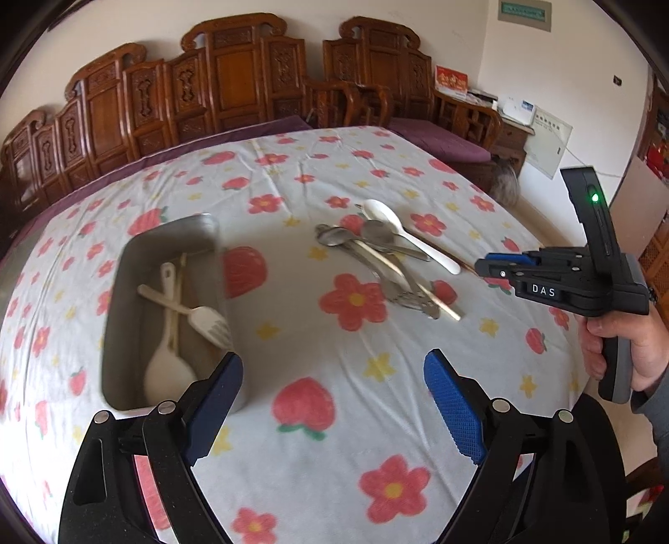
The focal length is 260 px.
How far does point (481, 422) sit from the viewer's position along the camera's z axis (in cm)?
6.2

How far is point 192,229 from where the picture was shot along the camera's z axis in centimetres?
26.2

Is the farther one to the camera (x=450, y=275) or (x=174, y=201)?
(x=174, y=201)

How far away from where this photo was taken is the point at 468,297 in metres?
0.264

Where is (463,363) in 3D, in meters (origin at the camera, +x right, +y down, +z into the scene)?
(0.121, 0.074, 0.213)

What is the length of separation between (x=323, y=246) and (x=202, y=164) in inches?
15.50

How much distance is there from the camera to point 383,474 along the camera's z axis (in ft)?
0.496

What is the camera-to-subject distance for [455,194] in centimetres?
42.0

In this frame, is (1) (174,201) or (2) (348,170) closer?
(1) (174,201)

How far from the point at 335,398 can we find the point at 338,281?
0.122 m

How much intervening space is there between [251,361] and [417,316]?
162mm

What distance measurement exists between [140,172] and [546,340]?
877 millimetres

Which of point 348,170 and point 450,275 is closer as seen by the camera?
point 450,275

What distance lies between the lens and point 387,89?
67.5 centimetres

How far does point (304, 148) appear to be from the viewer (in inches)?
20.31

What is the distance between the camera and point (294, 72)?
931mm

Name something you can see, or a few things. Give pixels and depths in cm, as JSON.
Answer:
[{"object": "cream rice paddle", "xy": [165, 368], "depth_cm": 17.4}, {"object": "worktop", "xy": [292, 418], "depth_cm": 17.9}, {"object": "cream fork", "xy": [207, 324], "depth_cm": 20.5}, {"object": "grey metal tray", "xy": [125, 268], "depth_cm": 21.3}]

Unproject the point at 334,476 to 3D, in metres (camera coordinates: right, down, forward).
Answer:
(0.000, 0.140, 0.150)
